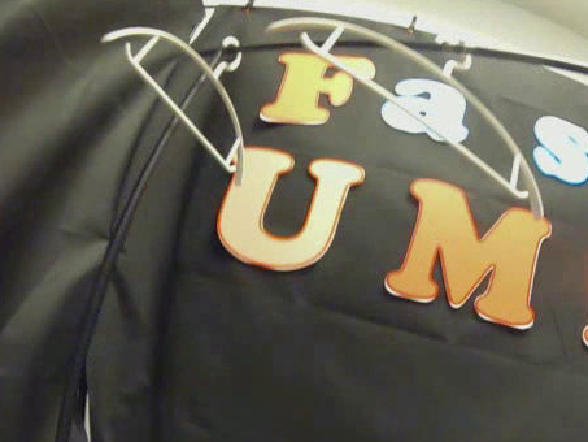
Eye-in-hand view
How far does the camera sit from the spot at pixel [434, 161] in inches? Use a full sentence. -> The distance from the camera to the spot at pixel [434, 161] is 37.9 in.
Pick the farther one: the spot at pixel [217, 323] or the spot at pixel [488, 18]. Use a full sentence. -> Given the spot at pixel [217, 323] and the spot at pixel [488, 18], the farther one from the lens is the spot at pixel [488, 18].
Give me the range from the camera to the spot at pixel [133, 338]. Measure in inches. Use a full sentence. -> From the viewpoint of this photo, the spot at pixel [133, 338] is 35.4 in away.
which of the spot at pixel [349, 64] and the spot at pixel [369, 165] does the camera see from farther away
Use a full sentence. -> Comparing the spot at pixel [349, 64] with the spot at pixel [369, 165], the object at greater depth is the spot at pixel [349, 64].
